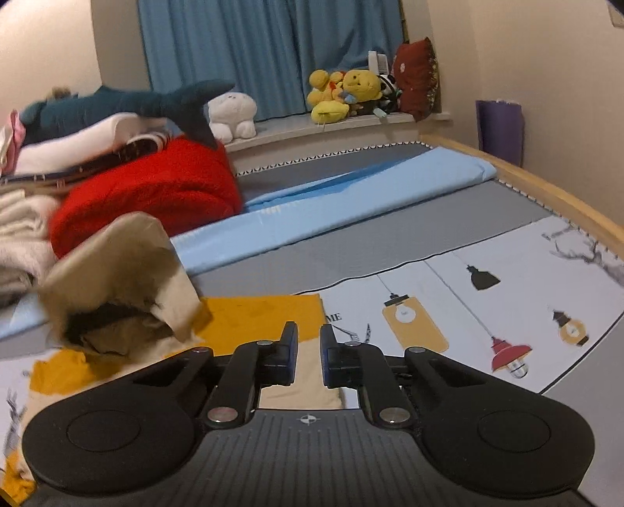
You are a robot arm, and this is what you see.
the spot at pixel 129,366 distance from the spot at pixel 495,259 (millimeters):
645
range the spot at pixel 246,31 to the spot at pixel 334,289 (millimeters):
1711
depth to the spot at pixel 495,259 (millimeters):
457
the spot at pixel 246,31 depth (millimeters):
1325
